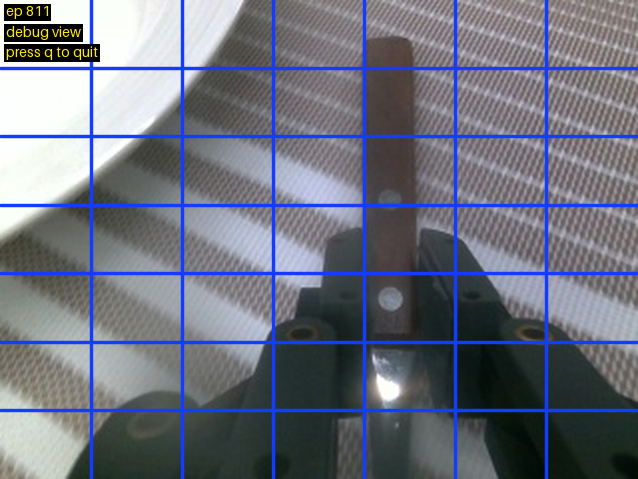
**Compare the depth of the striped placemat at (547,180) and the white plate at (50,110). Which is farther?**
the white plate

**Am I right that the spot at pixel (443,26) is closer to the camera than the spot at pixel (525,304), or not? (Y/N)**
N

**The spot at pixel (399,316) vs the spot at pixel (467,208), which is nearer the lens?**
the spot at pixel (399,316)

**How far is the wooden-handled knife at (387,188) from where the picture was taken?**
approx. 9 cm

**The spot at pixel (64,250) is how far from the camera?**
approx. 13 cm

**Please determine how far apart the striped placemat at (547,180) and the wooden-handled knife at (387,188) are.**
approx. 5 cm

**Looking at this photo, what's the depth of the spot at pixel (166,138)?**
approx. 14 cm

